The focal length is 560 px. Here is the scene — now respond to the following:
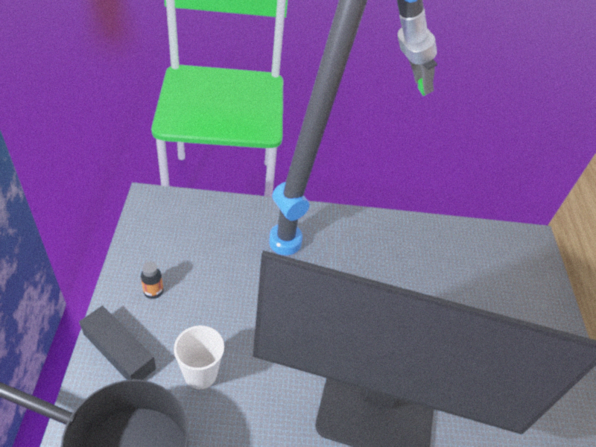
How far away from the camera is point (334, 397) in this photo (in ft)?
3.61

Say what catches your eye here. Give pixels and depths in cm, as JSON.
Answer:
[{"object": "cup", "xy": [199, 354], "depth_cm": 111.6}, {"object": "block", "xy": [118, 344], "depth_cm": 108.2}, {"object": "bottle", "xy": [151, 281], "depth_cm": 117.0}, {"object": "monitor", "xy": [407, 355], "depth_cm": 92.4}]

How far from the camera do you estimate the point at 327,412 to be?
3.535ft

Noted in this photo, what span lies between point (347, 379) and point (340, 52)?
0.59 m

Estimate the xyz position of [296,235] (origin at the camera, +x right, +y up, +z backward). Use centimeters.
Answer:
(-0.3, -2.8, -133.4)

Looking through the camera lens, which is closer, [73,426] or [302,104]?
[73,426]

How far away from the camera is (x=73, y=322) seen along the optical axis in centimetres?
187.0

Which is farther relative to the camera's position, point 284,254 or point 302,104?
point 302,104

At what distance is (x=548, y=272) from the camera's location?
138.4 centimetres

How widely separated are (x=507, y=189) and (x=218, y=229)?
164.6 cm

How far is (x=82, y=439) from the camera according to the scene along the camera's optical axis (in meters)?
0.98

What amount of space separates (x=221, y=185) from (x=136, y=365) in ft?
4.53

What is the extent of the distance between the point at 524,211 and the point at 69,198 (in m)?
1.92

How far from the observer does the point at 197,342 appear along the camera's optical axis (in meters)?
1.09

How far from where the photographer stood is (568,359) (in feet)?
2.70

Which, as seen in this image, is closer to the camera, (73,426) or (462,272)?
(73,426)

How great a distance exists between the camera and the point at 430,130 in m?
2.77

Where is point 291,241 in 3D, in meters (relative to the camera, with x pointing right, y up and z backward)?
(-0.015, -0.043, -1.319)
